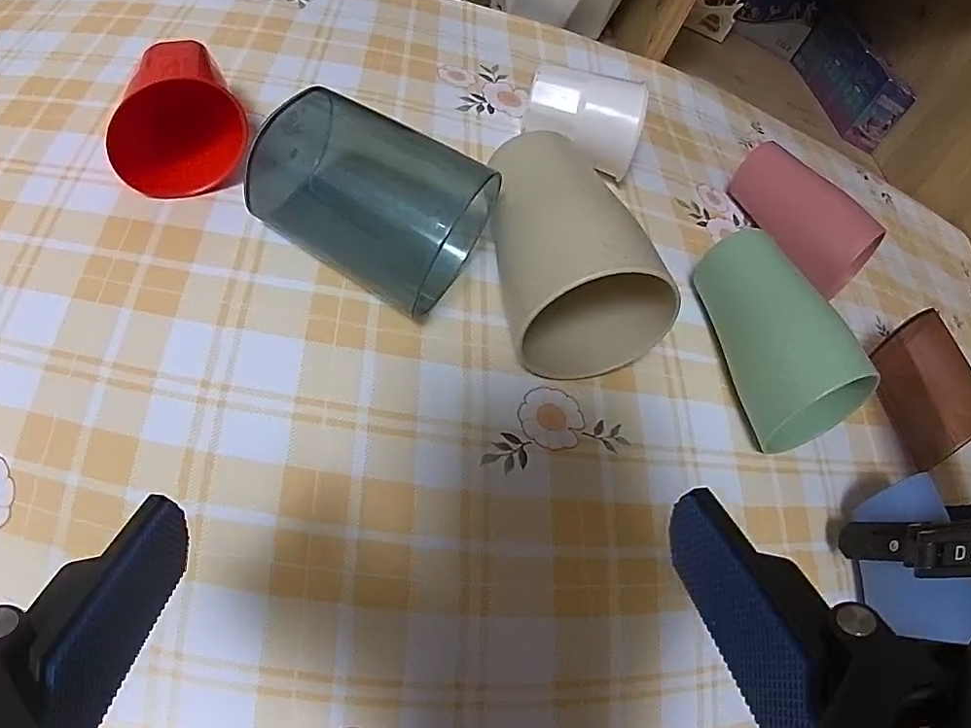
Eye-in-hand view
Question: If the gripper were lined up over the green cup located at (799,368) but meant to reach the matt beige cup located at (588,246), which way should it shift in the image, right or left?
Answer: left

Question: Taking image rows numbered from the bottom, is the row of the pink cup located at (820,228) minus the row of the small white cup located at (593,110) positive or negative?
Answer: negative

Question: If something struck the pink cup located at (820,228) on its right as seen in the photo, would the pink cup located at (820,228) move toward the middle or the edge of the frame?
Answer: the middle

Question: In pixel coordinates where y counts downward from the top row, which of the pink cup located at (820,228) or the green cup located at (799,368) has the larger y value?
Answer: the green cup

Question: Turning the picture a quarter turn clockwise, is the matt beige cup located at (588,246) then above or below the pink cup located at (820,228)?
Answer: above

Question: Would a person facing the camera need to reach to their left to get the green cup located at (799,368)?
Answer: yes

